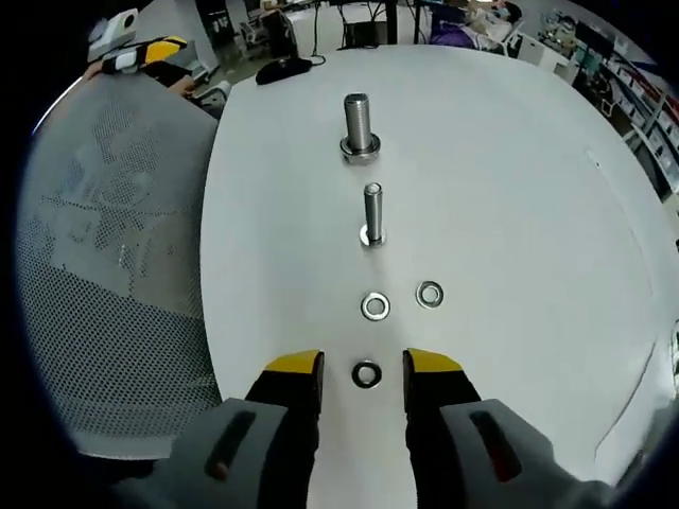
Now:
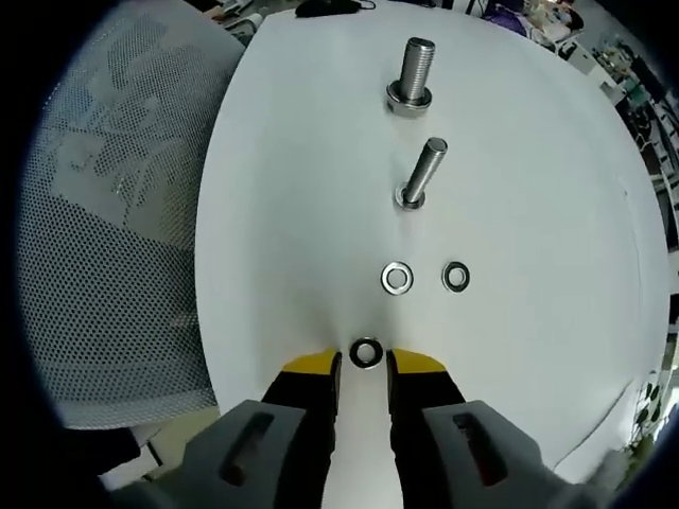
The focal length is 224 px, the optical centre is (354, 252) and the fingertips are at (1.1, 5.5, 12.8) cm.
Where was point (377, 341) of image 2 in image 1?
[374, 363]
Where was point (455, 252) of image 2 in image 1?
[426, 274]
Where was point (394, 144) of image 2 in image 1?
[354, 191]
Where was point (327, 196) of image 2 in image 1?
[304, 249]
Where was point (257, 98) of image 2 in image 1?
[235, 170]
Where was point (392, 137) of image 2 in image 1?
[351, 185]
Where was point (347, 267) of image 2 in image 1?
[331, 305]
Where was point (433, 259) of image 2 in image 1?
[406, 283]
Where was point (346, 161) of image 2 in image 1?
[315, 216]
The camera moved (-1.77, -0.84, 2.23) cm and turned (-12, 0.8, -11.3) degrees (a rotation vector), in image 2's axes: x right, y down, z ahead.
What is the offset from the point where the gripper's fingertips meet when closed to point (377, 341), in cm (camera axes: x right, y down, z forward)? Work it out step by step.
In image 1: (374, 363)
Lens distortion: too large to triangulate
Depth ≈ 12.6 cm
Right of the camera ≈ 1.3 cm
Down from the camera ≈ 5.3 cm
Offset = (right, down, depth) - fingertips = (1.3, 5.3, 12.6) - (1.1, 5.5, 12.8) = (0.2, -0.2, -0.2) cm
Would the fingertips close on that exact spot? yes
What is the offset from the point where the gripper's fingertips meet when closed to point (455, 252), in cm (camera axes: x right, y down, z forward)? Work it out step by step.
In image 1: (426, 274)
Lens distortion: too large to triangulate
Depth ≈ 13.5 cm
Right of the camera ≈ 6.6 cm
Down from the camera ≈ 0.0 cm
Offset = (right, down, depth) - fingertips = (6.6, 0.0, 13.5) - (1.1, 5.5, 12.8) = (5.5, -5.5, 0.7) cm
Would the fingertips close on that exact spot? no
